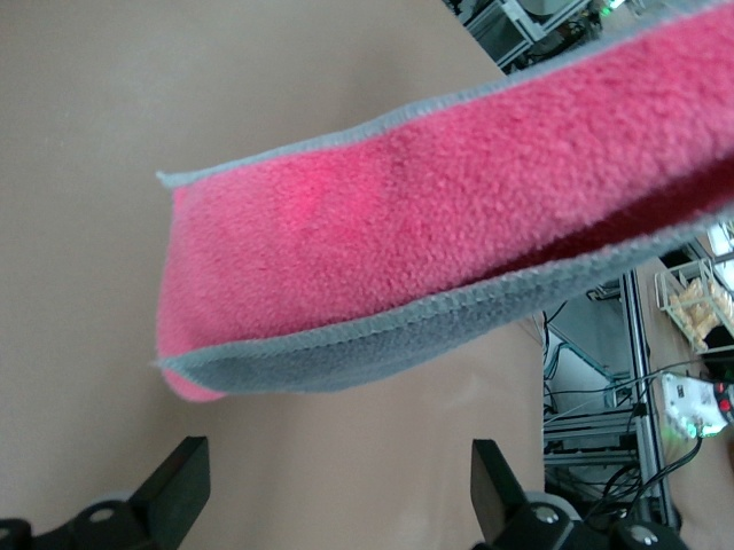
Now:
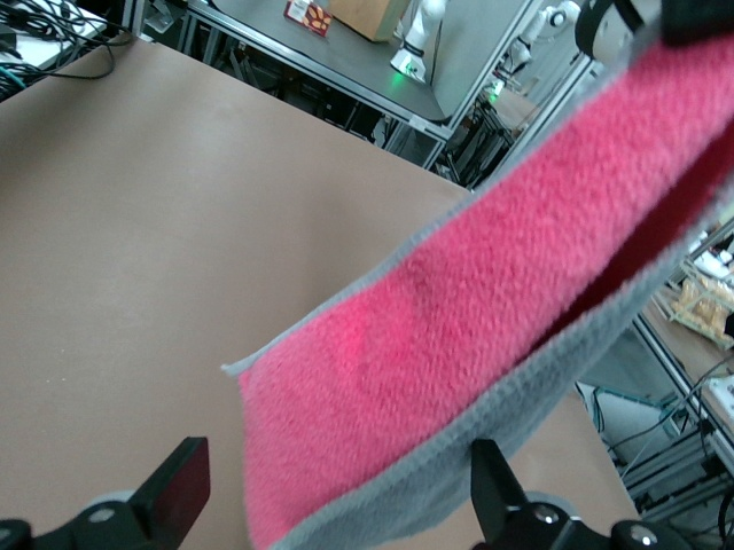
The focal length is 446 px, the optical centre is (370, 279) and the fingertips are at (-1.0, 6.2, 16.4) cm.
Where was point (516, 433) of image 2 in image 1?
[433, 349]
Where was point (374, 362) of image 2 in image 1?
[320, 231]
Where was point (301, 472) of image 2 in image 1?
[217, 310]
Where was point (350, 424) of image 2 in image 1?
[277, 283]
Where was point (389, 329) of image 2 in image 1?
[347, 201]
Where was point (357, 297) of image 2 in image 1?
[324, 153]
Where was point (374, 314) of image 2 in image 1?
[337, 179]
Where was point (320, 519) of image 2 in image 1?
[219, 353]
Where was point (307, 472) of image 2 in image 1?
[223, 313]
